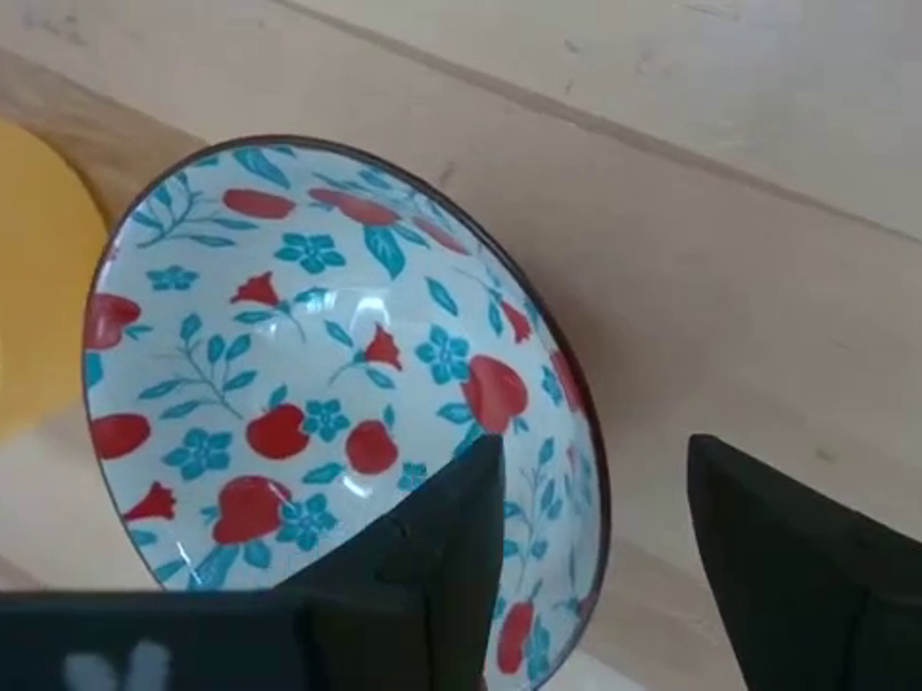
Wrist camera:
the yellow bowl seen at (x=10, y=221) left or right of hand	left
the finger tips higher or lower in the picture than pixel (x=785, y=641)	higher
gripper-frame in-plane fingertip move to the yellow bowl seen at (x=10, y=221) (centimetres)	left 15, then up 3
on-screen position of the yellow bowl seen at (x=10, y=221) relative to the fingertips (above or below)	above
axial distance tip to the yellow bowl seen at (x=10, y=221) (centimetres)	7
